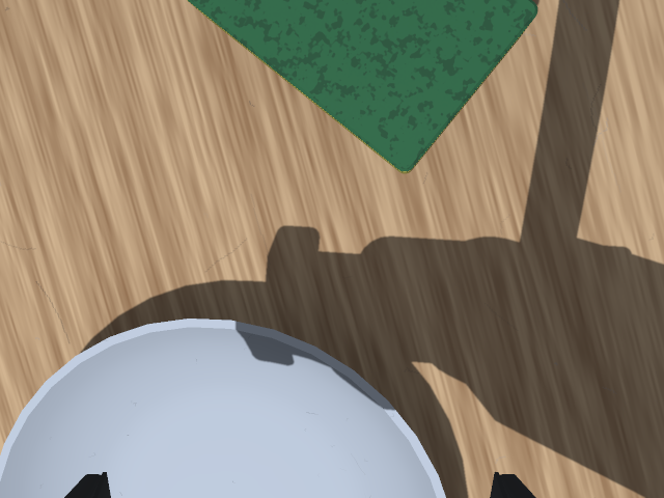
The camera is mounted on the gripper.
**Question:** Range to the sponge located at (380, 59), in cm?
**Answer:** 20.1 cm

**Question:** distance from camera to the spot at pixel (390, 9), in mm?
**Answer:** 199 mm

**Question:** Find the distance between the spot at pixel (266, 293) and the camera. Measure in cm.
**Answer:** 24.7 cm

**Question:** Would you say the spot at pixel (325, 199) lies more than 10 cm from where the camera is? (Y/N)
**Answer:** Y

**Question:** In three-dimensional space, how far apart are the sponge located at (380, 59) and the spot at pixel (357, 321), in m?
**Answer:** 0.097 m

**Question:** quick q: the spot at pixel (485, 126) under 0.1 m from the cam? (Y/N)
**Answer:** N

